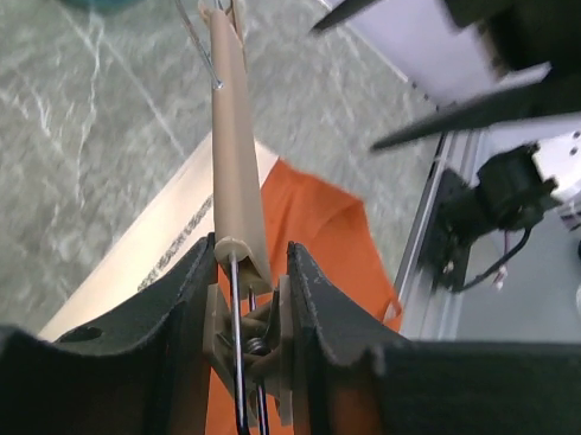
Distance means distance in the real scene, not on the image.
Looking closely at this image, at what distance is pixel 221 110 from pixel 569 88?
146 mm

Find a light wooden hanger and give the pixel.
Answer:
(234, 134)

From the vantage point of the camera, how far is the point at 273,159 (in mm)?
507

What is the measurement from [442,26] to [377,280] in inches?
18.51

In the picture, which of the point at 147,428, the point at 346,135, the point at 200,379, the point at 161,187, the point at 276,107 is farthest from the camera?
the point at 346,135

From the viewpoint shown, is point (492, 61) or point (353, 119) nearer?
point (492, 61)

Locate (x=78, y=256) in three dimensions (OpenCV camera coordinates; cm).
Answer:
(-16.3, 3.0, 35.2)

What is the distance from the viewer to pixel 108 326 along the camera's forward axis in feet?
0.260

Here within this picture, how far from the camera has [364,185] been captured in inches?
22.98

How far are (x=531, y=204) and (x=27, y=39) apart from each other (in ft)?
1.787

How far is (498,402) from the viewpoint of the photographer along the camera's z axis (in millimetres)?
32

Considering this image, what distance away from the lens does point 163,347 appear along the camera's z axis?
0.074m

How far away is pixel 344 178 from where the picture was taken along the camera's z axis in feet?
1.861

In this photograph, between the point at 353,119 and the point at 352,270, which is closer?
the point at 352,270

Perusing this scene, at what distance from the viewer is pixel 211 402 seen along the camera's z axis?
0.361 m

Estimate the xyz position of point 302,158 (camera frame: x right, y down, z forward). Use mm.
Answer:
(14, -70, 542)

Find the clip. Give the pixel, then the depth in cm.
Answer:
[249,324], 12.8 cm

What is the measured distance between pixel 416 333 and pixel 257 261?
42.6cm

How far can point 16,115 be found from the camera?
0.370 m
